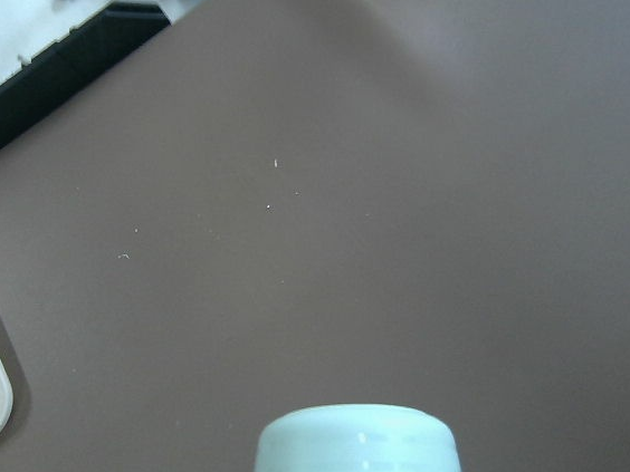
> What's the distance from my viewpoint to the spot at pixel (576, 83)? I need it in cm. Roughly is fine. Number only.
44
> What's the distance from my viewpoint to the spot at pixel (54, 138)? I need it in cm. Roughly is fine. Number only.
54
> What's the distance from my viewpoint to the spot at pixel (345, 63)? I need it in cm. Roughly is fine. Number only.
49
> What's the distance from my viewpoint to the spot at pixel (153, 111)? I need it in cm. Roughly is fine. Number only.
52
> What's the distance from my viewpoint to the spot at pixel (465, 78)? I need it in cm. Roughly is fine. Number only.
46
> What's the distance from my viewpoint to the spot at pixel (531, 403)? I need it in cm. Roughly is fine. Number only.
38
> Depth of the spot at pixel (481, 304) from the viewer? I need it in cm. Roughly is fine. Number only.
41
> Tell me the distance between the spot at pixel (481, 304) and the spot at pixel (54, 138). I need it in cm. Roughly is fine. Number only.
45
